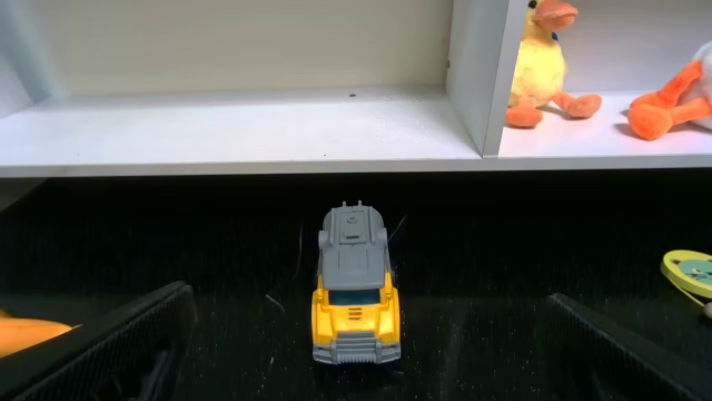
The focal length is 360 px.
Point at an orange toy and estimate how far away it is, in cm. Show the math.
Location: (679, 105)
Endpoints: (669, 83), (703, 126)
Size in pixels = sqrt((703 - 669)**2 + (126 - 83)**2) = 55 px
Real size ~ 4.5 cm
Depth = focal length * real size / size in pixels = 360 * 4.5 / 55 = 29.5 cm
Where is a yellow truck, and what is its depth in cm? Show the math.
Location: (354, 299)
Endpoints: (356, 206), (356, 362)
Size in pixels = 362 - 206 = 156 px
Real size ~ 10.9 cm
Depth = focal length * real size / size in pixels = 360 * 10.9 / 156 = 25.2 cm
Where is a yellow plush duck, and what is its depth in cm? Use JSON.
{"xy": [540, 72], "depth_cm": 32.8}
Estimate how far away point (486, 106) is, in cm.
28.1
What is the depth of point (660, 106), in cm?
30.6
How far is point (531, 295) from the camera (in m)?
0.29
